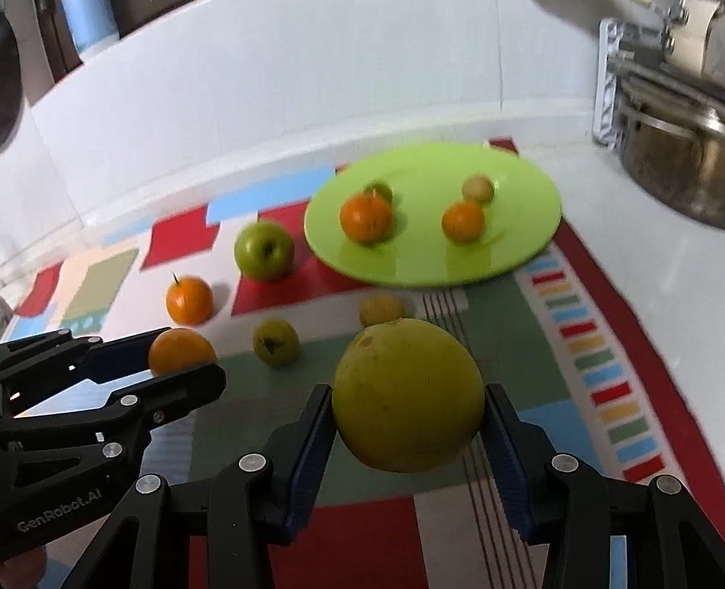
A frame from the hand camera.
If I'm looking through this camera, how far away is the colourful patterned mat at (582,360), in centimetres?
18.5

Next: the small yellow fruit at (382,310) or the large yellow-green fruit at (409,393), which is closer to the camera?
large yellow-green fruit

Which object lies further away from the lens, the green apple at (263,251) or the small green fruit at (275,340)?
green apple

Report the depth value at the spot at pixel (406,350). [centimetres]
9.7

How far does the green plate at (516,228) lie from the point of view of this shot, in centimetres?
26.1

